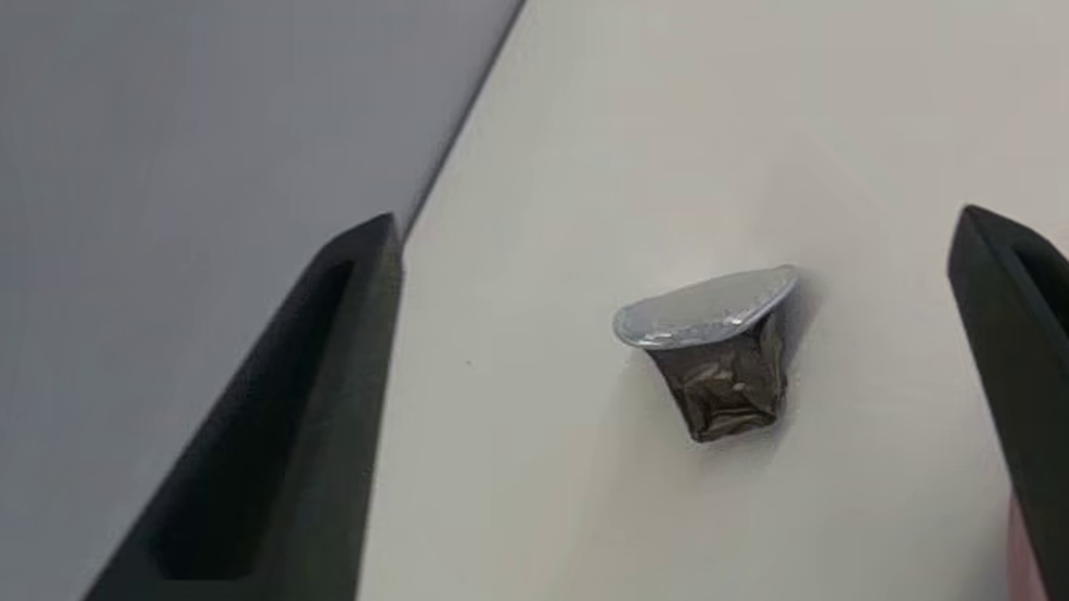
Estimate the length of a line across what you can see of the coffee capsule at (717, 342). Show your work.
Actual size ≈ 3.1 cm
Edges: (700, 282), (742, 432)
Size in the image = sqrt((742 - 700)^2 + (432 - 282)^2) = 156 px
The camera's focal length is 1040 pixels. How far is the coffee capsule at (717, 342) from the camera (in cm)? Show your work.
Distance = focal length * actual size / size in the image = 1040 * 3.1 / 156 = 20.7 cm
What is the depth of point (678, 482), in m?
0.218
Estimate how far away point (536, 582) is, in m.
0.229
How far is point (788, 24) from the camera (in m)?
0.220
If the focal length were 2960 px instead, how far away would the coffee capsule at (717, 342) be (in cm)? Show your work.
Distance = focal length * actual size / size in the image = 2960 * 3.1 / 156 = 58.8 cm
